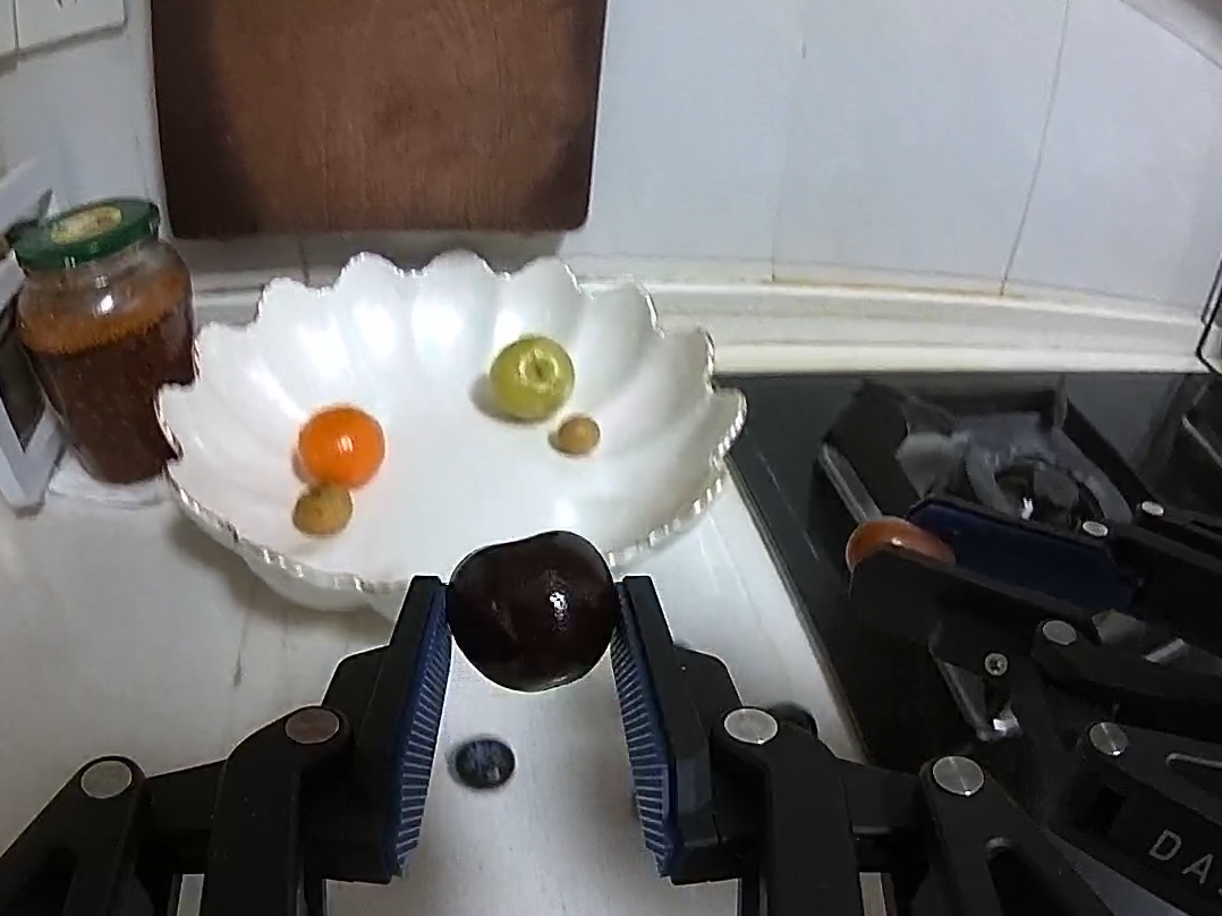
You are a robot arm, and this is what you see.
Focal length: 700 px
The direct distance between the green fruit located at (534,371) and the white scalloped bowl located at (401,346) works out to 10.3 centimetres.
The distance between the camera and the green fruit located at (534,371) comes out to 38.1 centimetres.
Width-wise, the green fruit located at (534,371) comes in at 4.7 centimetres.
The distance from the camera to the white scalloped bowl located at (401,346) is 43.7 centimetres.
